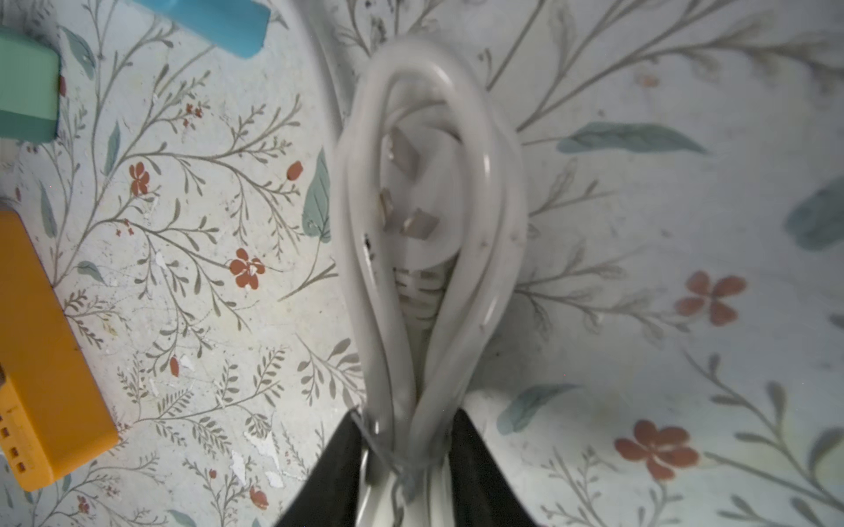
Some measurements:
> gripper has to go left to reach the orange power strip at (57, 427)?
Yes.
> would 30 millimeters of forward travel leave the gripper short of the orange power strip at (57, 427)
Yes.
